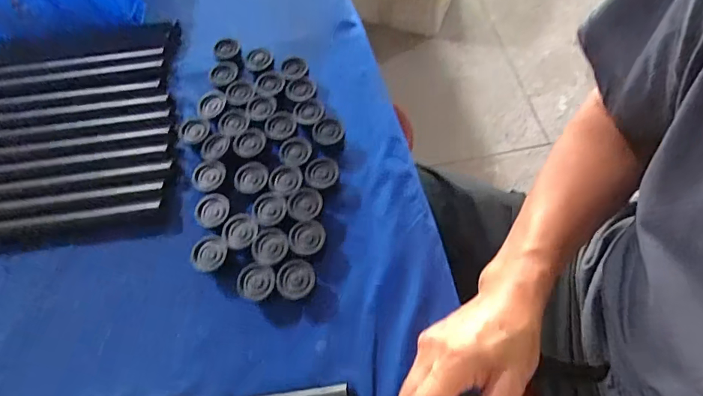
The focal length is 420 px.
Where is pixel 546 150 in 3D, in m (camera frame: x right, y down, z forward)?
(0.567, -0.138, 1.233)

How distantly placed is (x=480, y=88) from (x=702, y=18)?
1156 millimetres

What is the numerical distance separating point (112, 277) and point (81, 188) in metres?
0.112

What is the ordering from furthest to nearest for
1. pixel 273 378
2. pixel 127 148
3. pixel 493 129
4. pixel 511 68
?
pixel 511 68 > pixel 493 129 > pixel 127 148 > pixel 273 378

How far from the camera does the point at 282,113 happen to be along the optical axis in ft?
1.563

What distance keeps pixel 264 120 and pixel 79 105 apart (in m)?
0.242

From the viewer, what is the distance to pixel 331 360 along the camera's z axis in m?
0.388

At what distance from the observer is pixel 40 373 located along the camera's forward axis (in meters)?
0.393

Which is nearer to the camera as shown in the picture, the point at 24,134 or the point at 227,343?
the point at 227,343

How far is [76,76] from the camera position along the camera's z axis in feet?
1.758

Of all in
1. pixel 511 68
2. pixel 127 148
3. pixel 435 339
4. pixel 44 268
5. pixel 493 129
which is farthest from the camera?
pixel 511 68

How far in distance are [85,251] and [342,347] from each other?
28.6 cm

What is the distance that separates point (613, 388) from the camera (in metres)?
0.365

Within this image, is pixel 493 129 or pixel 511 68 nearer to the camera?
pixel 493 129

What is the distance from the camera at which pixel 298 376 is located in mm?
388

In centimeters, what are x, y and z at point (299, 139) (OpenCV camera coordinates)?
(-5.7, -6.3, 46.2)

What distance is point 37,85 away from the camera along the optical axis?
0.534m

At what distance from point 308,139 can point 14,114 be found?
0.370m

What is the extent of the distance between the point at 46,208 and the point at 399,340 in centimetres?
39.3

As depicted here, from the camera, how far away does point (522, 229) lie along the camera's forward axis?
372 millimetres

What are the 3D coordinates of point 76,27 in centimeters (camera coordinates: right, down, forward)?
(-34.4, -21.3, 53.1)

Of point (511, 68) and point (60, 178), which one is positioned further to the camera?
point (511, 68)

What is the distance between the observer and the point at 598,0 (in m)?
1.732
